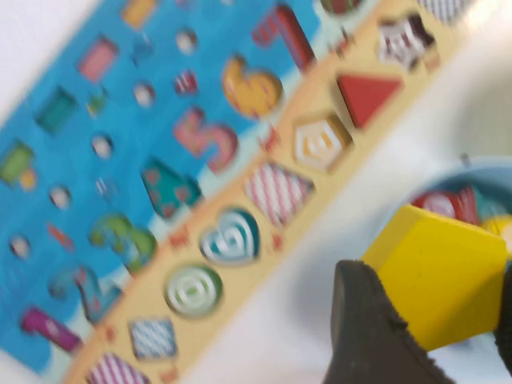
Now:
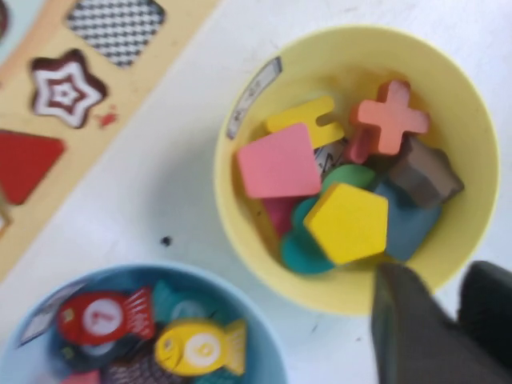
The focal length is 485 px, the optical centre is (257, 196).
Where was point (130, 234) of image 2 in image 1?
[434, 155]
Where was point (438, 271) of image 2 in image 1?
out of view
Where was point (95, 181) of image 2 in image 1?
[411, 113]
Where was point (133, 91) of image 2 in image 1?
[447, 41]
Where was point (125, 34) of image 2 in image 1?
out of view
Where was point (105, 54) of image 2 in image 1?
[431, 12]
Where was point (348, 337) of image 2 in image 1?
out of view
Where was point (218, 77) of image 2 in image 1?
out of view
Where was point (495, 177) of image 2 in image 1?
out of view
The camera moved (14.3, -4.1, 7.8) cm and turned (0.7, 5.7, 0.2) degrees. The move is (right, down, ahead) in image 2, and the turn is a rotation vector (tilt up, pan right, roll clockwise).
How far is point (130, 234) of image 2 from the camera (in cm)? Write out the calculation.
In image 1: (434, 155)
Lens distortion: small
Without the rotation = (434, 155) rotated by (-0.7, -5.7, -0.2) degrees = (381, 162)
Disparity in x = 381 - 130 = 251 px
Pixels from centre = 381 - 257 = 124 px
Depth = (focal length * move right - pixels from centre * move ahead) / disparity = (485 * 14.3 - 124 * 7.8) / 251 = (6935.5 - 967.2) / 251 = 5968.3 / 251 = 23.8 cm
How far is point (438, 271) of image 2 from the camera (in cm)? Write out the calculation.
In image 1: out of view, so can't triangulate
Estimated depth ~ 21.3 cm
